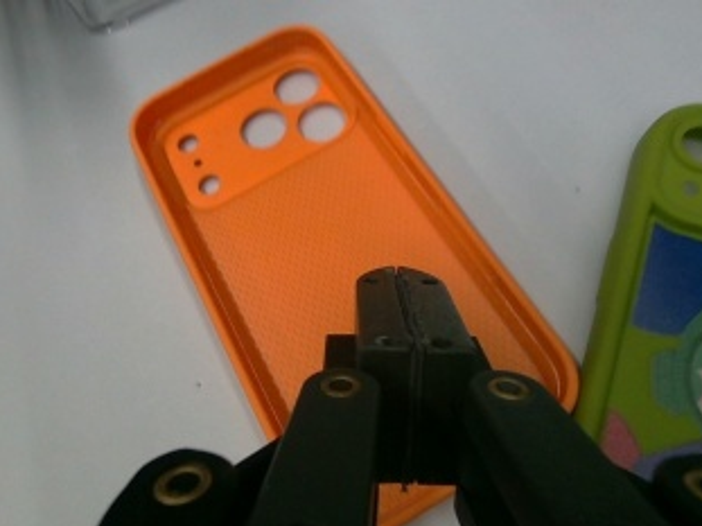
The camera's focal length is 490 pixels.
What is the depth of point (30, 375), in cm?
15.3
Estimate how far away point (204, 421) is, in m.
0.14
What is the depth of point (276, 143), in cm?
16.9
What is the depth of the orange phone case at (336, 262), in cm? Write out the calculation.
Actual size ≈ 7.7 cm
Edges: (214, 323), (455, 203)
Size in pixels = √((455 - 214)² + (323 - 203)²) = 269 px
Distance = focal length × actual size / size in pixels = 490 × 7.7 / 269 = 14.0 cm
